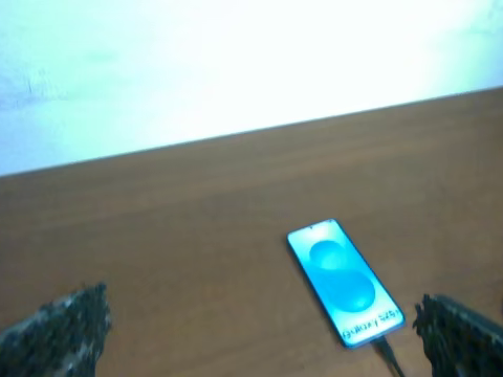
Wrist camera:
* **the phone - width:** 70mm
* **longest side of the phone:** 154mm
